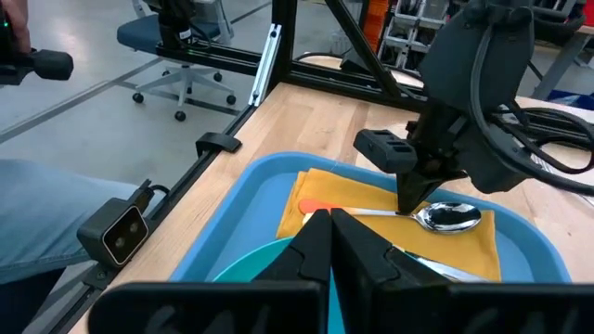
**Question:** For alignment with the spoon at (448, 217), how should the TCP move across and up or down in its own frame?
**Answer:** 15.8 centimetres to the right, 11.3 centimetres down

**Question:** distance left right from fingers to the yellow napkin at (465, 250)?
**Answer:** 16.4 centimetres to the right

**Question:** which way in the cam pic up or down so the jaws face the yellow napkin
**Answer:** down

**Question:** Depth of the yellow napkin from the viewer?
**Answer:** 31.1 centimetres

